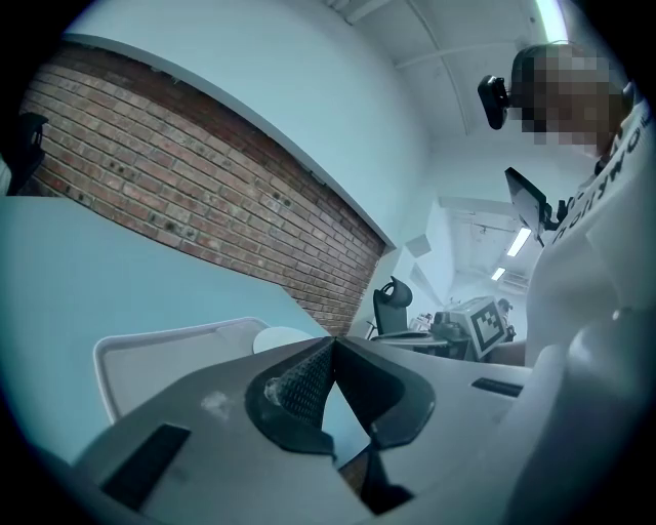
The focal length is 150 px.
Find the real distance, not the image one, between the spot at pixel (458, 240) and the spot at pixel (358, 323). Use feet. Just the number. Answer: 11.8
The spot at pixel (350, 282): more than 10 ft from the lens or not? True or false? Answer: False
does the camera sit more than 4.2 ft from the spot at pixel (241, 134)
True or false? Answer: False
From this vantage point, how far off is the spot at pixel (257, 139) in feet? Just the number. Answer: 2.0
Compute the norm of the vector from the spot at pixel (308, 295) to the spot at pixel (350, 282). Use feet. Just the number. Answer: 1.4
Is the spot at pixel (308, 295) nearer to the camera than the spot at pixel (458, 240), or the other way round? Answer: spot at pixel (308, 295)
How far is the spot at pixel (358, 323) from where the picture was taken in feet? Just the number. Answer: 4.7
